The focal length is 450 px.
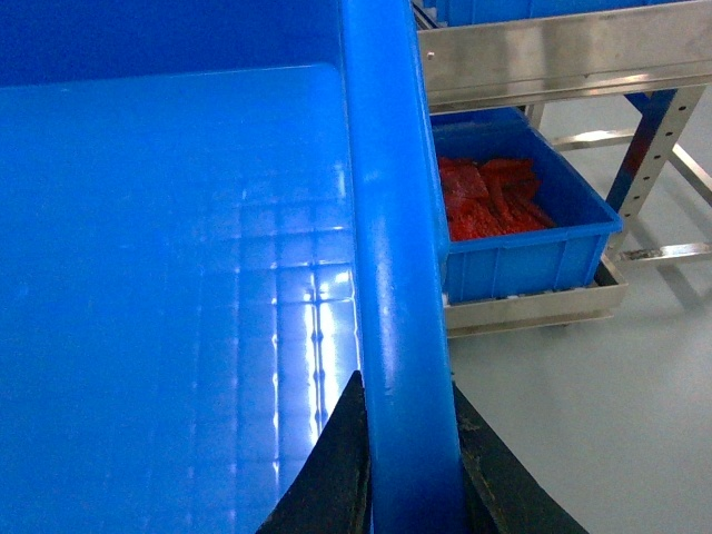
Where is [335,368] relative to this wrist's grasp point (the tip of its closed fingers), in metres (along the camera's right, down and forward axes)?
(-0.023, 0.025, 0.124)

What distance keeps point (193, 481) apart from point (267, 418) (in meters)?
0.044

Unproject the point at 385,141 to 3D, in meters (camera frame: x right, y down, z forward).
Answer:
(0.005, -0.028, 0.092)

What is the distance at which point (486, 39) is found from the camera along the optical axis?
20.74 inches

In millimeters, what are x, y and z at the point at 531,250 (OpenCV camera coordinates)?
(335, -47, 872)

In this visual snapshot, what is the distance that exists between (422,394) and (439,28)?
1.824 feet

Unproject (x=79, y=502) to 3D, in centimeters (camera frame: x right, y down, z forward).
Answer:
(-13.3, 10.8, 20.7)

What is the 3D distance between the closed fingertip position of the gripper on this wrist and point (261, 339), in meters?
0.149

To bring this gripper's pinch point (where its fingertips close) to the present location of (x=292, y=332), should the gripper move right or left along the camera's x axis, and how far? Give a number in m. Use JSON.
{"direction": "left", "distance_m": 0.047}

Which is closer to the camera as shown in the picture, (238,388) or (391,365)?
(391,365)

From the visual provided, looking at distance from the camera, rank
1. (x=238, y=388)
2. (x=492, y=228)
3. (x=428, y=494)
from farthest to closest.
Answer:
(x=492, y=228)
(x=238, y=388)
(x=428, y=494)

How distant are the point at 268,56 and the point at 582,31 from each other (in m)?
0.432

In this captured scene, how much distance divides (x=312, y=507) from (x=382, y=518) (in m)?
0.012

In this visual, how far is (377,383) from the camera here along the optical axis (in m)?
0.075

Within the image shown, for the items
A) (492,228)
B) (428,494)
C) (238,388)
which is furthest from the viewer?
(492,228)

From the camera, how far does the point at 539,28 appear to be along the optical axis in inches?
20.45

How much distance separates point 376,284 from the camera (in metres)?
0.084

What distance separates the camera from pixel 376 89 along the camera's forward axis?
96 mm

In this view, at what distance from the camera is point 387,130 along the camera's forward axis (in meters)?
0.093

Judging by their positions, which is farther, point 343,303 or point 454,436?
point 343,303

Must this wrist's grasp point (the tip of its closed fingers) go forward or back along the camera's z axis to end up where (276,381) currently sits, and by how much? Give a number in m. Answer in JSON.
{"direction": "forward", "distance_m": 0.126}

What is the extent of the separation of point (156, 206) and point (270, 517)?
0.781ft

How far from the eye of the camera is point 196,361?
0.232 meters

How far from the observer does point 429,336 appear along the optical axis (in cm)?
7.9

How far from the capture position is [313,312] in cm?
24.1

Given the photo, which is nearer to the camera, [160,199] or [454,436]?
[454,436]

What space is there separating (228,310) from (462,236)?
0.783 meters
